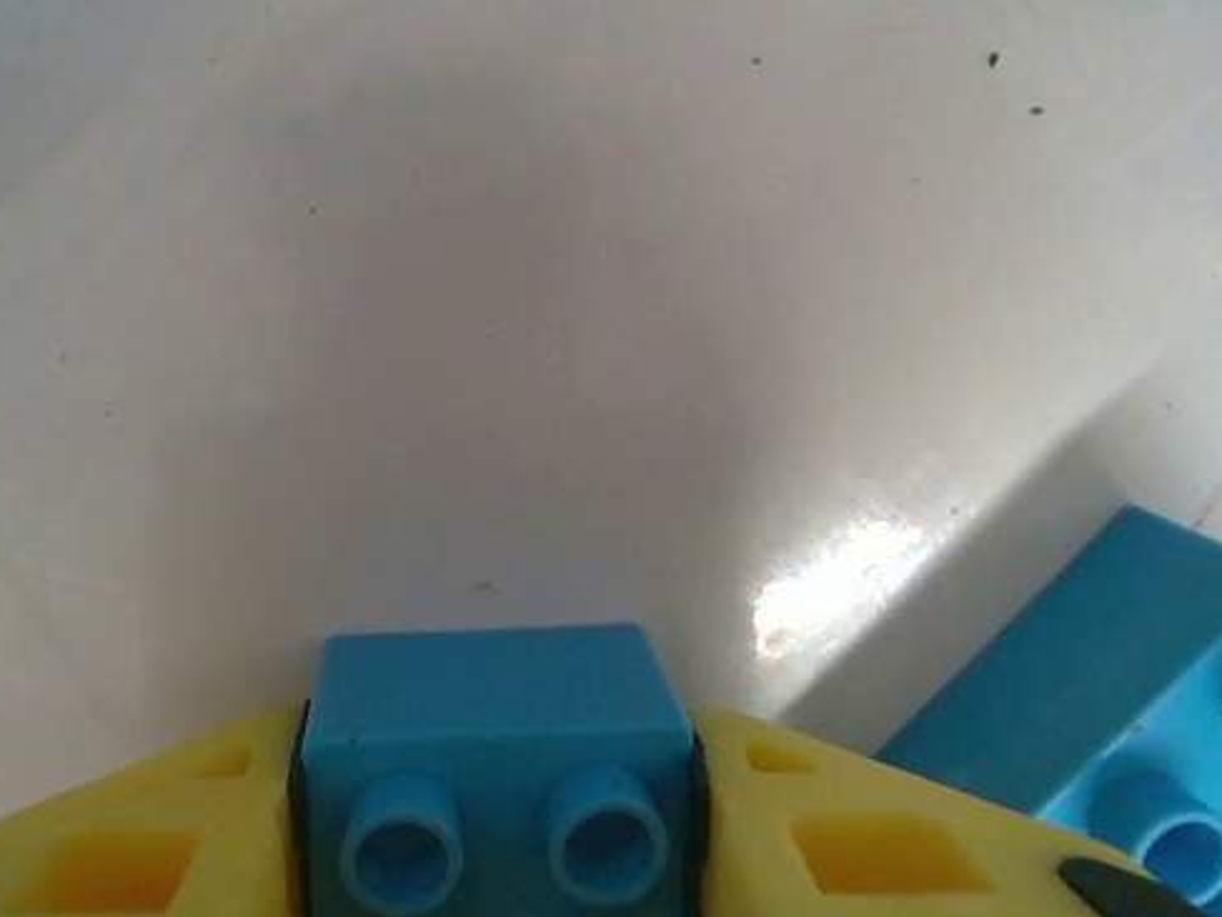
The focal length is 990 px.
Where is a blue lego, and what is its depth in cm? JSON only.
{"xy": [499, 775], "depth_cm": 7.6}
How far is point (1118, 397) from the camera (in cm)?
9.5
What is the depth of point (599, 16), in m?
0.084
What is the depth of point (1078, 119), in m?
0.089
